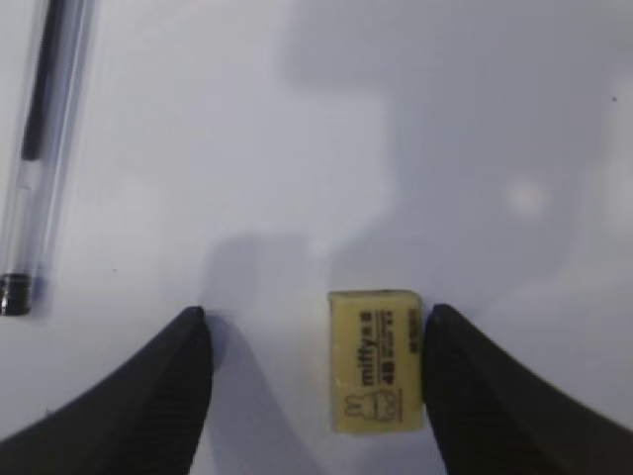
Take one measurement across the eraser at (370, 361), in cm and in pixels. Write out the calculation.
Real size ≈ 2.1 cm
Edges: (331, 362), (421, 360)
Size in pixels = √((421 - 331)² + (362 - 360)²) = 90 px
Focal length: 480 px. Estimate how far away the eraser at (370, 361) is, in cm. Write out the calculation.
Distance = focal length · real size / size in pixels = 480 · 2.1 / 90 = 11.2 cm
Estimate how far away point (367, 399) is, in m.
0.115
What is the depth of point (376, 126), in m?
0.125
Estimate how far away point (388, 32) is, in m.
0.124
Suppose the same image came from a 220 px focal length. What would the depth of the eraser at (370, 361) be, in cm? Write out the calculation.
Distance = focal length · real size / size in pixels = 220 · 2.1 / 90 = 5.1 cm
